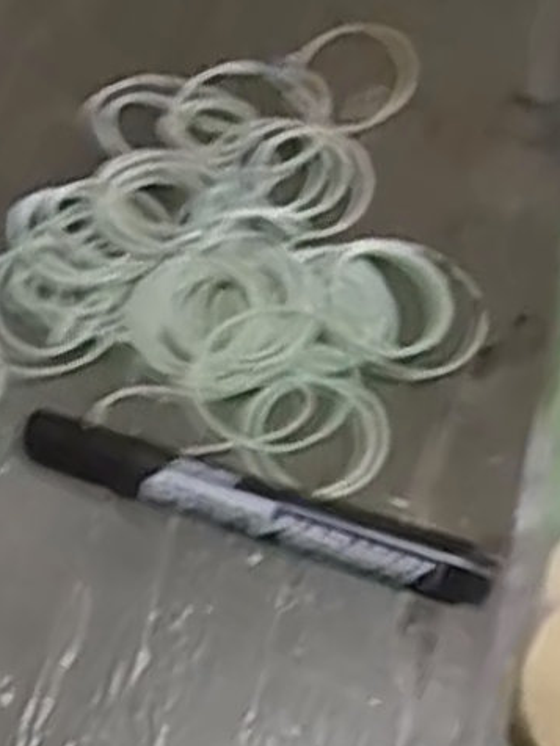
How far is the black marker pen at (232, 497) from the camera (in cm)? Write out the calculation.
Edge pixels: (23, 430), (492, 584)
Physical size across the view ~ 14.5 cm
Size in the image = sqrt((492 - 23)**2 + (584 - 430)**2) = 494 px
Focal length ~ 1220 px
Depth = focal length * physical size / size in the image = 1220 * 14.5 / 494 = 35.8 cm
